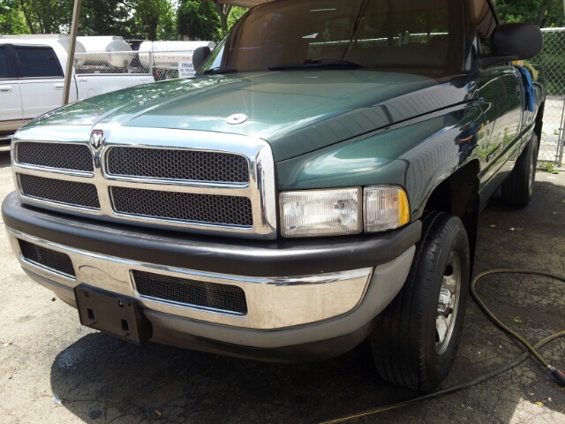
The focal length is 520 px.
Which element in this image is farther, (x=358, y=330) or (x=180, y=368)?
(x=180, y=368)

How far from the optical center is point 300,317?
1.85 metres

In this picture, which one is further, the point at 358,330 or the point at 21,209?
the point at 21,209

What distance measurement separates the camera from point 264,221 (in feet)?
5.92

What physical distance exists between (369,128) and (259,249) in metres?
0.70

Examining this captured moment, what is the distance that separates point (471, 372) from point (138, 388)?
170cm

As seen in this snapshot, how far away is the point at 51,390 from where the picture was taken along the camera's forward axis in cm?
261

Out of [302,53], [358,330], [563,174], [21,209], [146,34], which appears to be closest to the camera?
[358,330]

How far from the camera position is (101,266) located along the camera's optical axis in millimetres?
2092

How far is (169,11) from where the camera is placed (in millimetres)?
41344

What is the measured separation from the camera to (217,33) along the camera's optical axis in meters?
44.3

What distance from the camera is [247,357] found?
204cm

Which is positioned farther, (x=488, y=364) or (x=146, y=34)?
(x=146, y=34)

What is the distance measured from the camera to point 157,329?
2139 mm

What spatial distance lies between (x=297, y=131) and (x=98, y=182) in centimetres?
85

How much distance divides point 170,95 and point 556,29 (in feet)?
22.1

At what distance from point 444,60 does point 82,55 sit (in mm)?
11320

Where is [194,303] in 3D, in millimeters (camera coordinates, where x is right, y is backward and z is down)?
(-339, -1989, 353)

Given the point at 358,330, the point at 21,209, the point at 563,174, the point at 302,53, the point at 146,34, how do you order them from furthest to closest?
1. the point at 146,34
2. the point at 563,174
3. the point at 302,53
4. the point at 21,209
5. the point at 358,330

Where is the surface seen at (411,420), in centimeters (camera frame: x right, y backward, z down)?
(58, -229, 93)

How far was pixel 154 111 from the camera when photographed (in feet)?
7.11

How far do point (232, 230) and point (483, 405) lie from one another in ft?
4.80

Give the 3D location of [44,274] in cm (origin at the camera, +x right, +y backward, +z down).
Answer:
(-112, -243, 29)
